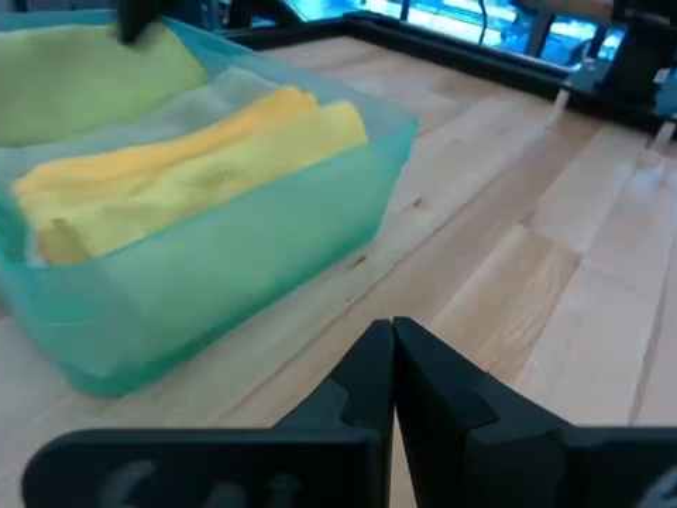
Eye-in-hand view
| measured depth of the point at (543,34) (meters) | 1.59 |
| the point at (332,161) depth from viewpoint (meters) | 0.19 |
| the point at (34,438) depth from viewpoint (meters) | 0.15 |
| the point at (457,69) z distance from camera (meters) | 0.57 |
